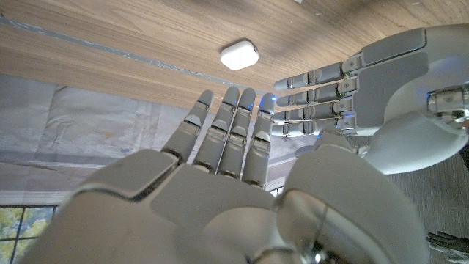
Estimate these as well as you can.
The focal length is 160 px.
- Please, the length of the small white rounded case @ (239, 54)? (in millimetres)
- about 61 mm
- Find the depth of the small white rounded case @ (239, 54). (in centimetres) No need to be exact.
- about 25 cm
